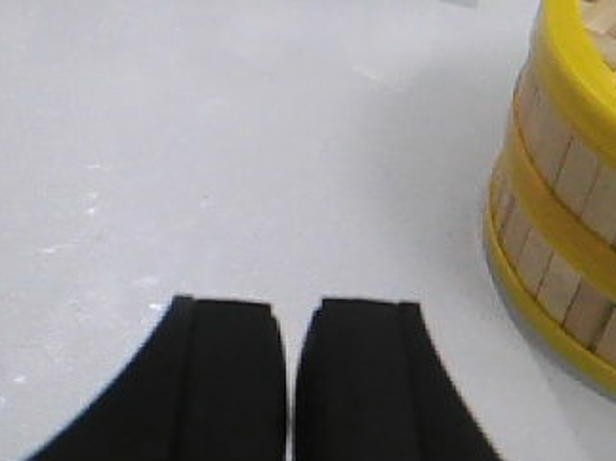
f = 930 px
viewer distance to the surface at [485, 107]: 22.5 in.
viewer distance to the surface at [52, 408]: 16.3 in.
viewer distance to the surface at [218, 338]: 4.2 in.
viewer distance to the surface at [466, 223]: 19.9 in.
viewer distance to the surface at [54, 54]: 22.7 in.
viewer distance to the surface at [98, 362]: 17.0 in.
